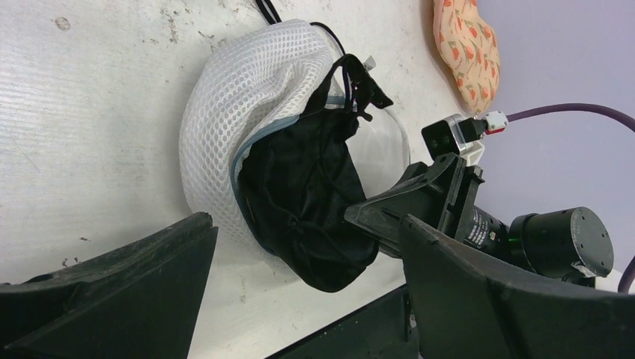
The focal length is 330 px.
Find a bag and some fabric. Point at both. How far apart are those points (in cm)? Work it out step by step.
Bag: pixel (298, 179), depth ~ 23.3 cm
Fabric: pixel (265, 71), depth ~ 20.4 cm
Difference across the image ~ 7.1 cm
Depth difference = 23.3 - 20.4 = 2.9 cm
Distance = sqrt(difference across the image**2 + depth difference**2) = sqrt(7.1**2 + 2.9**2) = 7.7 cm
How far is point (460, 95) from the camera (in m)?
0.649
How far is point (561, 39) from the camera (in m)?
0.655
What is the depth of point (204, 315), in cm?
23.5
